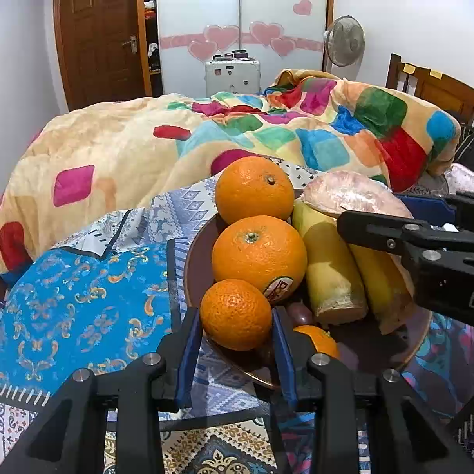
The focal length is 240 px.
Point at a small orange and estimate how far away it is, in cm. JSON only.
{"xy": [253, 186], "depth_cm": 17.3}
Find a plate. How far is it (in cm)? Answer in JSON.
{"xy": [366, 351], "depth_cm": 13.0}
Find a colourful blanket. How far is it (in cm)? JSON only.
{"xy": [103, 158], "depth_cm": 38.8}
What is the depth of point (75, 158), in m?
0.390
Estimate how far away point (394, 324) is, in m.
0.113
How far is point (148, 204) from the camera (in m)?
0.342
